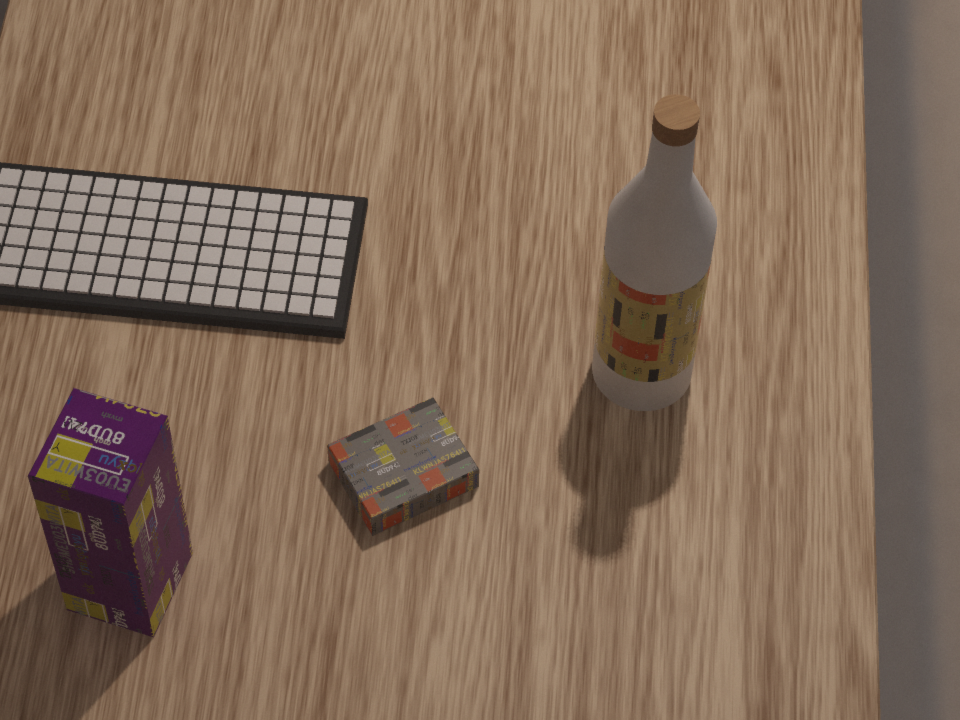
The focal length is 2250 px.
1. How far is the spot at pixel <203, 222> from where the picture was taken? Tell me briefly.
Roughly 5.8 feet.
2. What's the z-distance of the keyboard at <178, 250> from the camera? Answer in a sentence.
It's 5.7 feet away.
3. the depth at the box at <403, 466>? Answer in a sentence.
It's roughly 5.4 feet from the lens.
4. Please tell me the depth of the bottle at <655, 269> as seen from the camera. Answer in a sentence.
It's roughly 5.1 feet from the lens.
